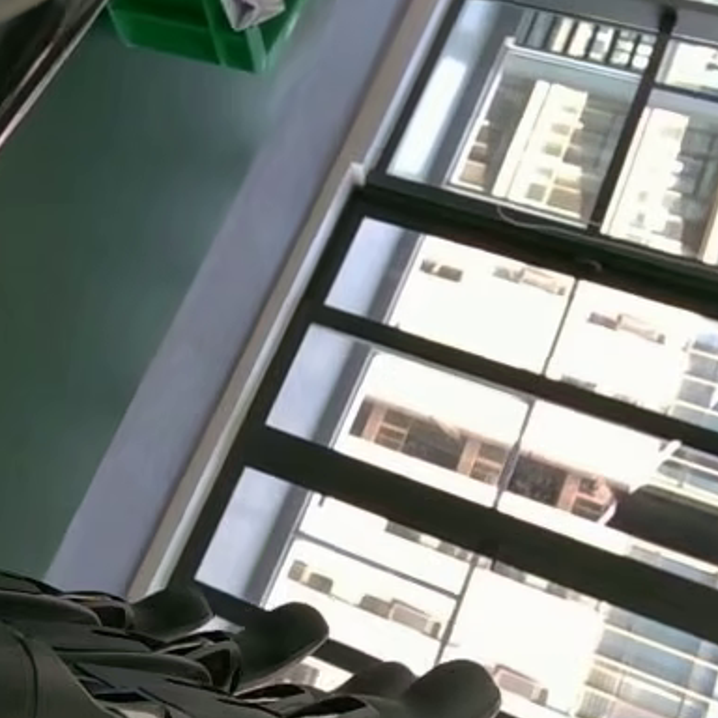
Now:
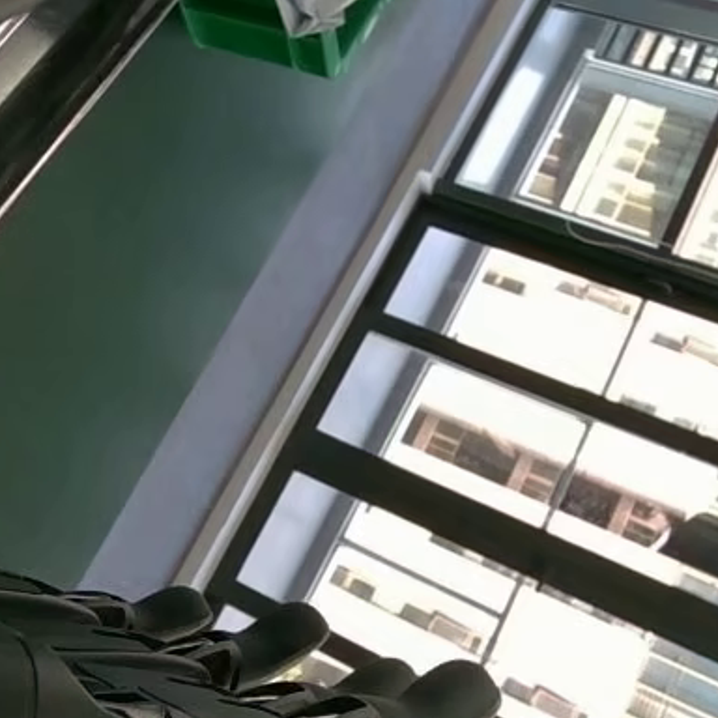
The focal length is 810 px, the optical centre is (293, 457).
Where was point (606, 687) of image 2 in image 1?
[564, 661]
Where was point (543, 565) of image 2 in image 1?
[495, 545]
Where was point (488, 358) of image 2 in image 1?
[430, 344]
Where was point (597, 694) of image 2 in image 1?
[555, 669]
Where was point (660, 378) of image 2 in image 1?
[597, 356]
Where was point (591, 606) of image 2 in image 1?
[545, 582]
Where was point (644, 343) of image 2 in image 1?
[580, 322]
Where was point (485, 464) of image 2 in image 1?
[433, 450]
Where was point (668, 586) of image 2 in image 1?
[618, 556]
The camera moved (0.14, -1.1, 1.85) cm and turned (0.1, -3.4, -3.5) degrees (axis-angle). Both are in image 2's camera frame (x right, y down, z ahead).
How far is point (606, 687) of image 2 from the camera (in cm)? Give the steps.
Same point in image 1: (564, 661)
Lens distortion: small
Without the rotation = (564, 661) rotated by (-0.1, 3.4, 3.5) degrees = (605, 685)
Disparity in y = 685 − 687 = -2 px, too small to triangulate
Depth by eye ≈ 238.2 cm
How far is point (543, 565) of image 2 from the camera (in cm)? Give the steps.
Same point in image 1: (495, 545)
Lens distortion: small
Without the rotation = (495, 545) rotated by (-0.1, 3.4, 3.5) degrees = (541, 562)
Disparity in y = 562 − 565 = -3 px, too small to triangulate
Depth by eye ≈ 255.8 cm
